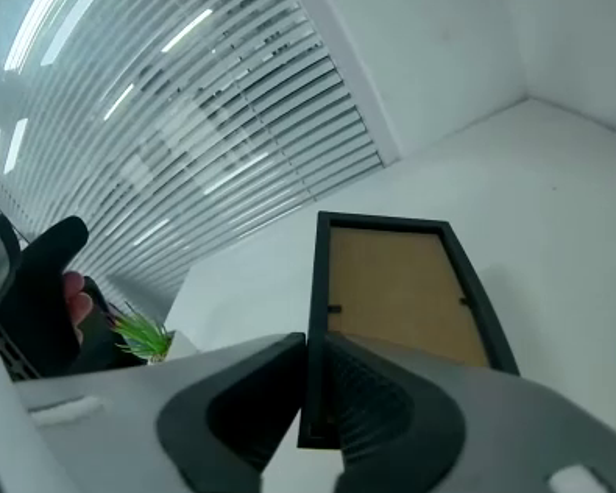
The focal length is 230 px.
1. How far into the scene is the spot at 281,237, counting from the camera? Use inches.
About 16.4 inches.
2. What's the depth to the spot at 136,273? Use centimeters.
Somewhere near 63.5 centimeters.
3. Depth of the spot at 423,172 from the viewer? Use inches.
Approximately 12.4 inches.
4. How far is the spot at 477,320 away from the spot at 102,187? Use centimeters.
Approximately 69.0 centimeters.
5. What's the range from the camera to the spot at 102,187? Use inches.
Approximately 17.4 inches.
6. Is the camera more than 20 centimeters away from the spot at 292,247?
Yes.
